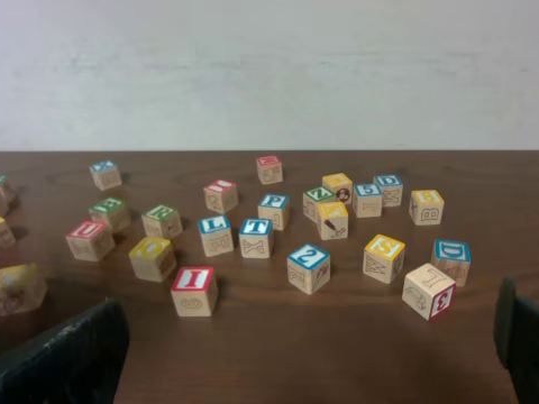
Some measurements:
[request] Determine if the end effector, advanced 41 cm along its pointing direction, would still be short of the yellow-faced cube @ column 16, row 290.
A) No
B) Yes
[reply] A)
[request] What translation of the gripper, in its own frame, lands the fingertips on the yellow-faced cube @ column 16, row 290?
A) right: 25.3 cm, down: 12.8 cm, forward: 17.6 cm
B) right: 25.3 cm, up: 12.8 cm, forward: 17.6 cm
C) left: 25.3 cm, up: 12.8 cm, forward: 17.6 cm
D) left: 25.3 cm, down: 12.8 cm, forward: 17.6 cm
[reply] D)
